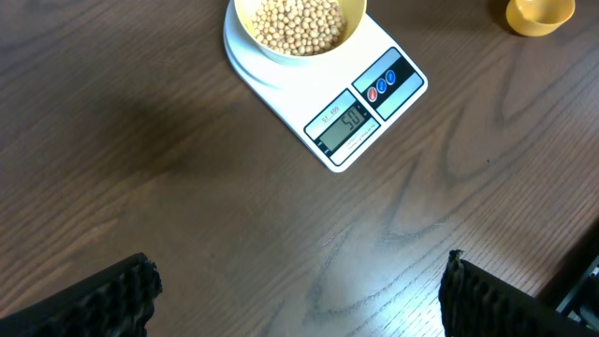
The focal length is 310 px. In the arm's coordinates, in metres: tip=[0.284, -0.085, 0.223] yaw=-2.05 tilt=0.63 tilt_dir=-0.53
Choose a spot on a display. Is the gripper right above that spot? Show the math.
Display: at (352, 120)
Spot straight below the gripper: (291, 237)
Error right in the picture ≈ 0.062 m
Error up in the picture ≈ 0.125 m
Picture right, in the arm's axes = (cos(yaw), sin(yaw)) = (cos(-2.05), sin(-2.05)) = (-0.461, -0.887)
Picture up, in the arm's axes = (-sin(yaw), cos(yaw)) = (0.887, -0.461)
Move = error right × picture right + error up × picture up = 0.062 × (-0.461, -0.887) + 0.125 × (0.887, -0.461) = (0.082, -0.113) m
Target = tip + move = (0.284, -0.085) + (0.082, -0.113) = (0.366, -0.198) m
Distance to move = √(0.082² + (-0.113)²) = 0.140 m
Lined up (within 0.02 m)? 0.140 ≥ 0.02, so no
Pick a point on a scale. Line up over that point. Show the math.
Scale: at (340, 99)
Spot straight below the gripper: (291, 237)
Error right in the picture ≈ 0.049 m
Error up in the picture ≈ 0.146 m
Picture right, in the arm's axes = (cos(yaw), sin(yaw)) = (cos(-2.05), sin(-2.05)) = (-0.461, -0.887)
Picture up, in the arm's axes = (-sin(yaw), cos(yaw)) = (0.887, -0.461)
Move = error right × picture right + error up × picture up = 0.049 × (-0.461, -0.887) + 0.146 × (0.887, -0.461) = (0.107, -0.111) m
Target = tip + move = (0.284, -0.085) + (0.107, -0.111) = (0.391, -0.196) m
Distance to move = √(0.107² + (-0.111)²) = 0.154 m
Lined up already (within 0.02 m)? 0.154 ≥ 0.02, so no
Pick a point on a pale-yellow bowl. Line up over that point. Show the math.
Pale-yellow bowl: at (296, 60)
Spot straight below the gripper: (291, 237)
Error right in the picture ≈ 0.001 m
Error up in the picture ≈ 0.161 m
Picture right, in the arm's axes = (cos(yaw), sin(yaw)) = (cos(-2.05), sin(-2.05)) = (-0.461, -0.887)
Picture up, in the arm's axes = (-sin(yaw), cos(yaw)) = (0.887, -0.461)
Move = error right × picture right + error up × picture up = 0.001 × (-0.461, -0.887) + 0.161 × (0.887, -0.461) = (0.142, -0.075) m
Target = tip + move = (0.284, -0.085) + (0.142, -0.075) = (0.426, -0.160) m
Distance to move = √(0.142² + (-0.075)²) = 0.161 m
Lined up already (within 0.02 m)? 0.161 ≥ 0.02, so no
